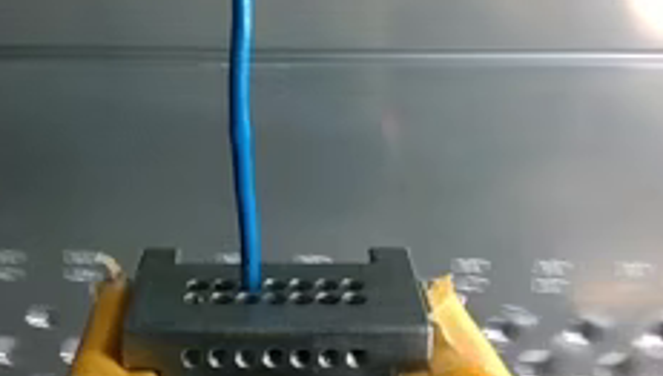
distance from camera to the spot at (35, 320): 22.5 cm.
distance from camera to the spot at (10, 101): 20.8 cm.
distance from camera to the spot at (24, 50): 20.5 cm.
distance from camera to the spot at (635, 268): 22.4 cm.
distance from camera to the spot at (213, 297): 11.9 cm.
distance from camera to the spot at (185, 305): 11.7 cm.
